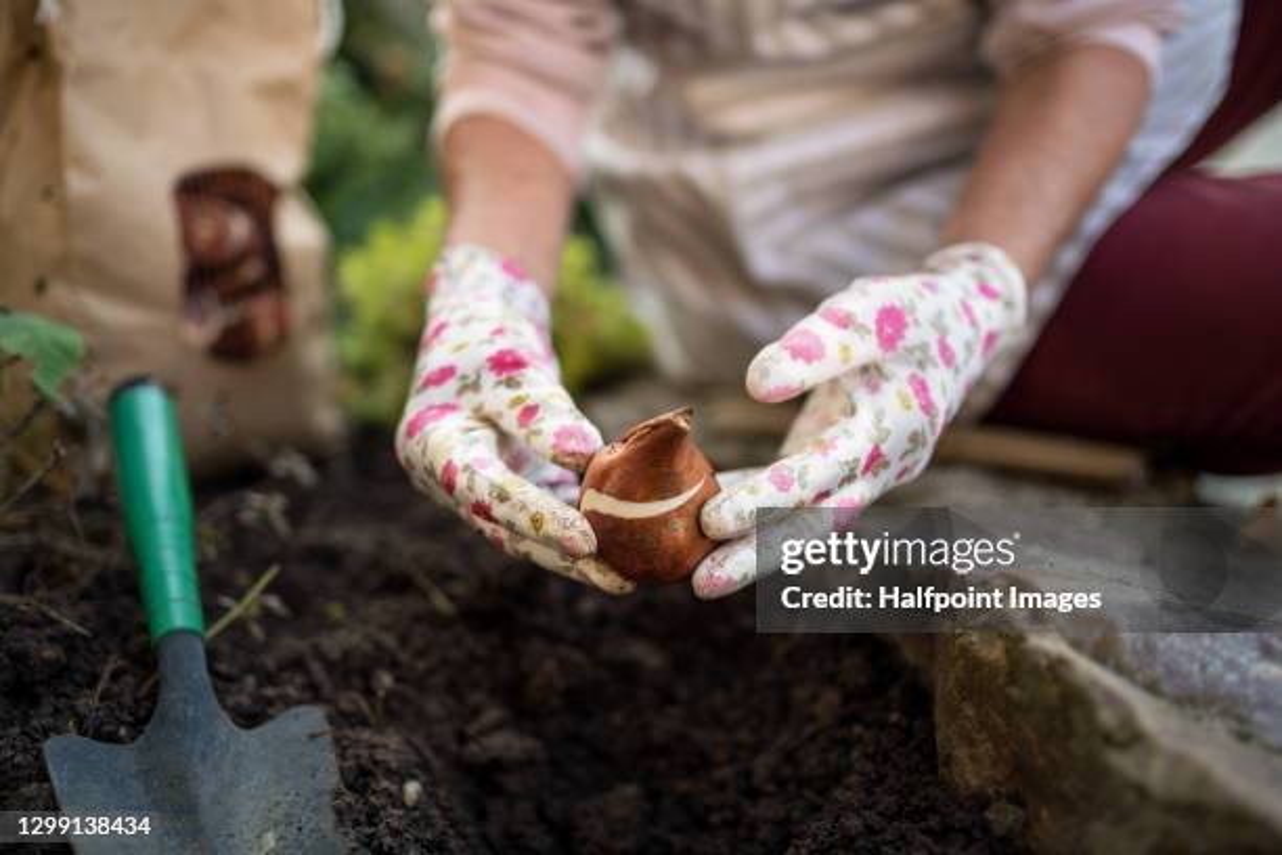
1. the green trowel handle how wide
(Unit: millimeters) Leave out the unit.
30
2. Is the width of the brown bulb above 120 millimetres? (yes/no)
no
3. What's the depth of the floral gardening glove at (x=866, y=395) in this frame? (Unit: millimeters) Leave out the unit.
791
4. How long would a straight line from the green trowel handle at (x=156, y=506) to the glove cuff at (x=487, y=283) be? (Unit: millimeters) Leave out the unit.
184
